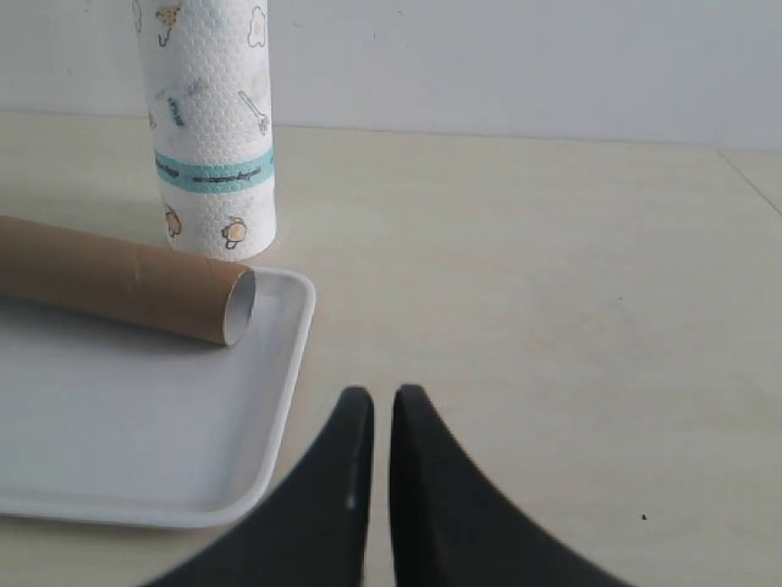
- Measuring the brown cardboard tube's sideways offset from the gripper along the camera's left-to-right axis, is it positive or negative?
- negative
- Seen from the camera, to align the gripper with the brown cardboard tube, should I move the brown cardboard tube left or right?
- right
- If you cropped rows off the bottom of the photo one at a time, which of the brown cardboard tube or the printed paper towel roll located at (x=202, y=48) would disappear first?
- the brown cardboard tube
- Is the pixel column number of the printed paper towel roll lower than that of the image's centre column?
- yes
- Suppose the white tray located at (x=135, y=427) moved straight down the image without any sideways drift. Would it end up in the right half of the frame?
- no
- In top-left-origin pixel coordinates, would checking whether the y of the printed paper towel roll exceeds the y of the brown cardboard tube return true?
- no
